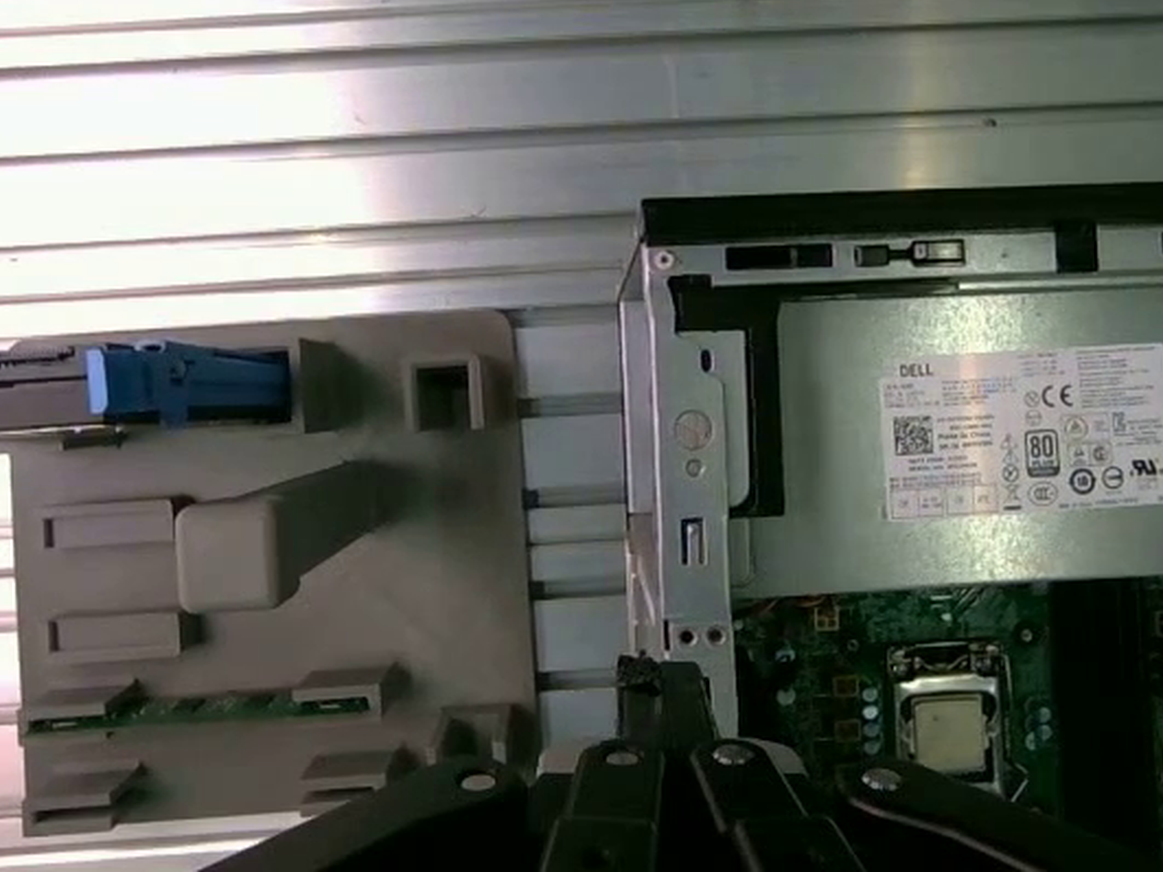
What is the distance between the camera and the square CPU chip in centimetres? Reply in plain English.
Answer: From the lens, the square CPU chip is about 35.6 centimeters away.
